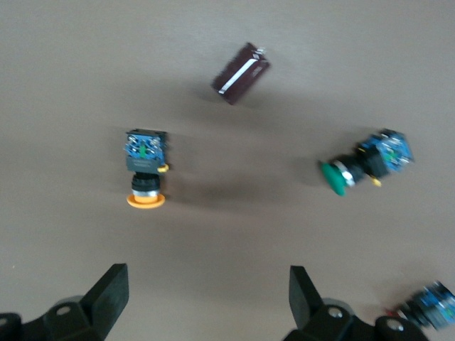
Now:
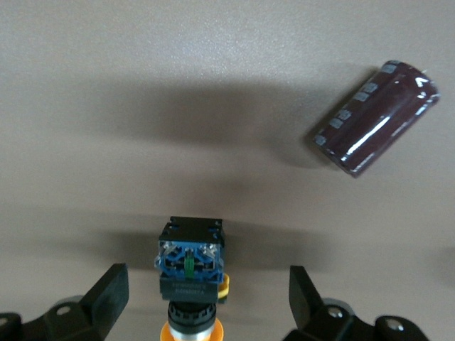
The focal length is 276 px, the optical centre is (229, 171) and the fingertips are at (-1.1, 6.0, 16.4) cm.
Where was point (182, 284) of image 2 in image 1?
[138, 160]
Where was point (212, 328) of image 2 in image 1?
[157, 192]
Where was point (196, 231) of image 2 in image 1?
[148, 133]
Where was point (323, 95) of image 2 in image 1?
[221, 60]
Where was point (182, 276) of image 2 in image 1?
[138, 156]
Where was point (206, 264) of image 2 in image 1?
[152, 149]
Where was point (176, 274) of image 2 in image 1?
[135, 155]
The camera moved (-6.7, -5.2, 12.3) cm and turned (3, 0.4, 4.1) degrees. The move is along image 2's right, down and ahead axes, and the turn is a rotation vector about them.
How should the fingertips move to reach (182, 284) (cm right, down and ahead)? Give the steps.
In image 1: (138, 160)
Lens distortion: small
With the camera's turn undone = (138, 160) rotated by (-3, -0.4, -4.1) degrees = (136, 181)
Parallax in y = 181 − 284 = -103 px
Pixels from centre = 181 − 171 = 10 px
Depth = (focal length × move down − pixels from centre × move ahead) ÷ parallax = (276 × (-5.2) − 10 × 12.3) ÷ (-103) = (-1435.2 − 123) ÷ (-103) = -1558.2 ÷ (-103) = 15.1 cm
Right of the camera = (x − centre x) × depth ÷ focal length = (182 − 229) × 15.1 ÷ 276 = -2.6 cm
Down from the camera = (y − centre y) × depth ÷ focal length = (284 − 171) × 15.1 ÷ 276 = 6.2 cm
Offset = (right, down, depth) − fingertips = (-2.6, 6.2, 15.1) − (-1.1, 6.0, 16.4) = (-1.5, 0.2, -1.3) cm
Between the fingers? yes
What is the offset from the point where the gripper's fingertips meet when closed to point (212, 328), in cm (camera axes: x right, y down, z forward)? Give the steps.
In image 1: (157, 192)
Lens distortion: small
With the camera's turn undone = (157, 192) rotated by (-3, -0.4, -4.1) degrees = (157, 212)
Parallax in y = 212 − 328 = -116 px
Pixels from centre = 212 − 171 = 41 px
Depth = (focal length × move down − pixels from centre × move ahead) ÷ parallax = (276 × (-5.2) − 41 × 12.3) ÷ (-116) = (-1435.2 − 504.3) ÷ (-116) = -1939.5 ÷ (-116) = 16.7 cm
Right of the camera = (x − centre x) × depth ÷ focal length = (212 − 229) × 16.7 ÷ 276 = -1.0 cm
Down from the camera = (y − centre y) × depth ÷ focal length = (328 − 171) × 16.7 ÷ 276 = 9.5 cm
Offset = (right, down, depth) − fingertips = (-1.0, 9.5, 16.7) − (-1.1, 6.0, 16.4) = (0.1, 3.5, 0.3) cm
Between the fingers? no
